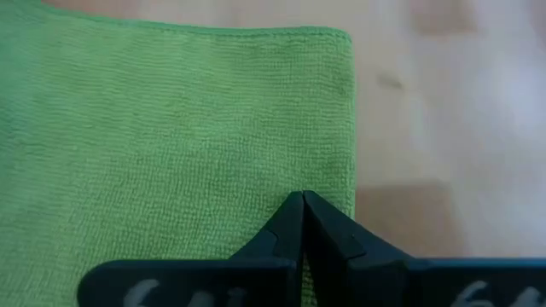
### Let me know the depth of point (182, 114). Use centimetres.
11.3 cm from the camera.

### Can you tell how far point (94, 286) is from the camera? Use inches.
1.4 in.

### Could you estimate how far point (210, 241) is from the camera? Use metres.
0.100 m.

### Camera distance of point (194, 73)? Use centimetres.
That's 11.7 cm.

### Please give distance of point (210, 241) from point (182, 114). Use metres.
About 0.052 m.

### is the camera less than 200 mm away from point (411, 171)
yes

